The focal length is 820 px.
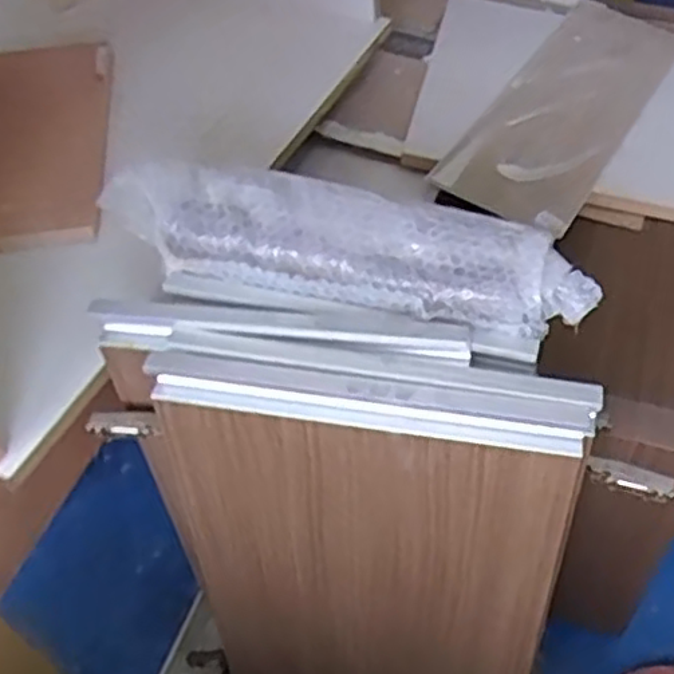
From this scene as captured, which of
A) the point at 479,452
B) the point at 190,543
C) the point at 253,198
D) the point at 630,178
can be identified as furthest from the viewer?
the point at 630,178

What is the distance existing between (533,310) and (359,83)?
0.645 meters

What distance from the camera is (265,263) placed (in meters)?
0.693

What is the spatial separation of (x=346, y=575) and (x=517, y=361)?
307 mm

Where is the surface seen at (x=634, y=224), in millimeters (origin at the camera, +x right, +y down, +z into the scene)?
(382, -145, 1024)

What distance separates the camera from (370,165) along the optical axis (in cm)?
106.5

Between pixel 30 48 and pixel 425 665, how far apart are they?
94.3 cm

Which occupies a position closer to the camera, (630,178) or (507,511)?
(507,511)

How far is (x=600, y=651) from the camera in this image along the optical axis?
3.900 ft

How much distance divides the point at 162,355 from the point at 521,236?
12.10 inches

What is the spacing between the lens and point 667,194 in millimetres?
1041

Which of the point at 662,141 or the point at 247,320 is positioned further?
the point at 662,141

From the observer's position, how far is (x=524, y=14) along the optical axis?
126.6 cm

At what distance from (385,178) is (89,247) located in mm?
377

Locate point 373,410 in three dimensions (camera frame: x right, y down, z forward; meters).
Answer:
(0.029, 0.057, 0.634)

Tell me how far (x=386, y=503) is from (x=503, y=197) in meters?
0.468

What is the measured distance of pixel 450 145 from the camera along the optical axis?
1.068 m

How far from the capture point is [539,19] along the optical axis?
1260 mm

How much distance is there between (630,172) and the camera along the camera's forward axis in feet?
3.444

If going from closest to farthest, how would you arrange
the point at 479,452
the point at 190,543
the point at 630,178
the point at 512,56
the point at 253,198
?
the point at 479,452
the point at 253,198
the point at 190,543
the point at 630,178
the point at 512,56

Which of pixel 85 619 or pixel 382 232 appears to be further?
pixel 85 619

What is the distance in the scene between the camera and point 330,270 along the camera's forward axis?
671mm

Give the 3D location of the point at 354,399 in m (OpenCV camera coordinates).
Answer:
(0.014, 0.048, 0.635)
